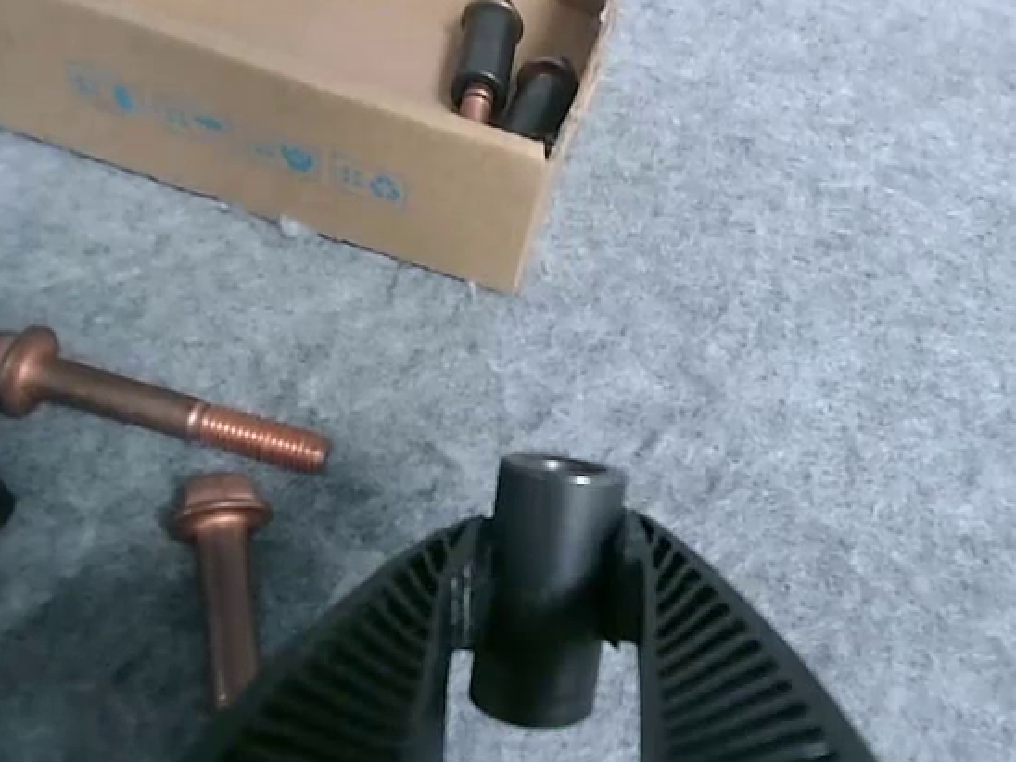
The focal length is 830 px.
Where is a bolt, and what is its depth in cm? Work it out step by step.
Location: (221, 508)
Endpoints: (209, 669), (224, 473)
Apparent size = √((224 − 209)² + (669 − 473)²) = 197 px
Physical size ≈ 3.9 cm
Distance from the camera = focal length × physical size / apparent size = 830 × 3.9 / 197 = 16.4 cm
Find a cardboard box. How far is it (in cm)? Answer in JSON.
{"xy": [262, 73], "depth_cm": 19.1}
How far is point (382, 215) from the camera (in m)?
0.218
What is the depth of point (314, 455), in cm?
18.7
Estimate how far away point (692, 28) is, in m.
0.328
